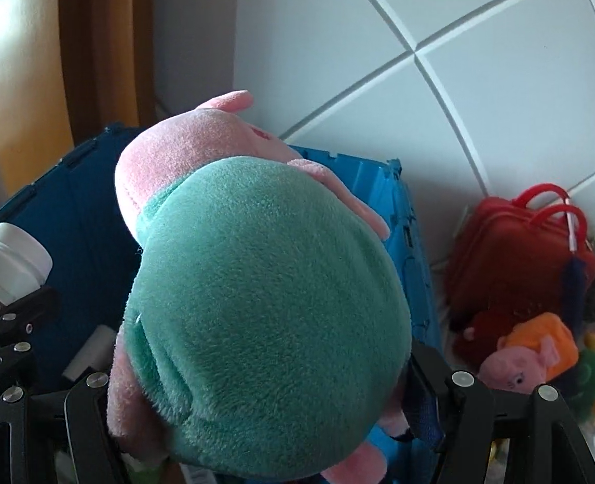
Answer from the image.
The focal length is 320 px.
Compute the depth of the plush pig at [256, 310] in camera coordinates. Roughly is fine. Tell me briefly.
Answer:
From where the picture was taken, the plush pig at [256, 310] is about 7 cm away.
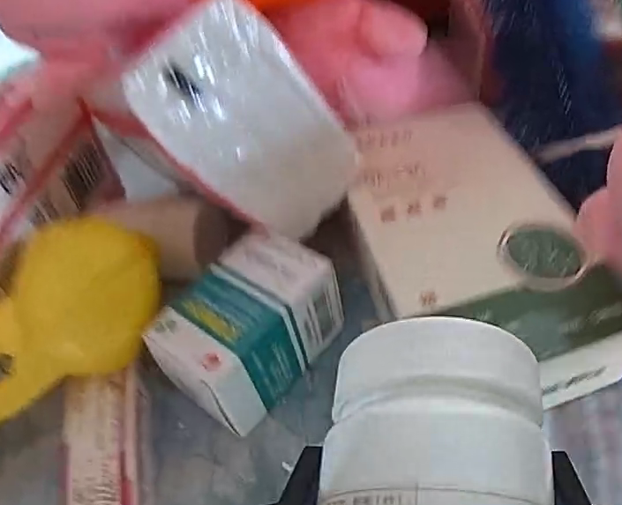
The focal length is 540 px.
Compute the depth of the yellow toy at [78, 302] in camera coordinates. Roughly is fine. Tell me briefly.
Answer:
From where the picture was taken, the yellow toy at [78, 302] is about 19 cm away.
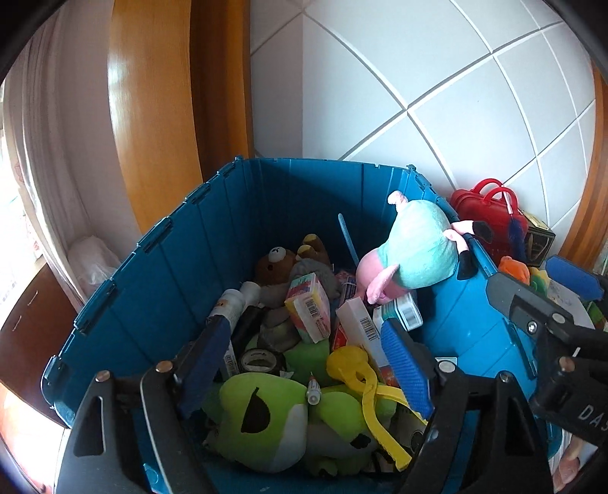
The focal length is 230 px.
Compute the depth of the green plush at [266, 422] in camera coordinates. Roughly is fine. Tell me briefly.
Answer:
From where the picture was taken, the green plush at [266, 422] is about 17 cm away.
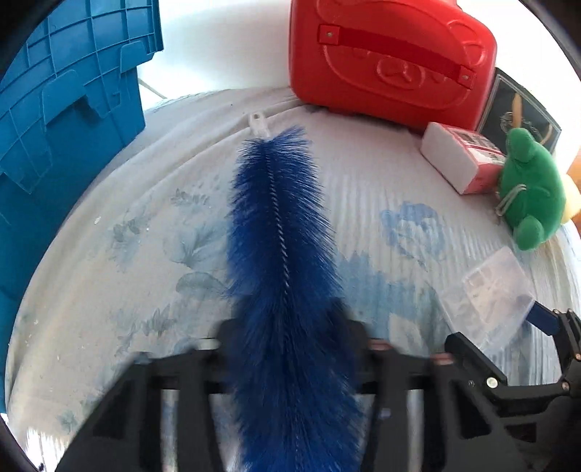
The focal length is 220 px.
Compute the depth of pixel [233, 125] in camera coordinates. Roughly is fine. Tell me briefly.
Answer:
From where the picture was taken, pixel [233, 125] is about 25 cm away.
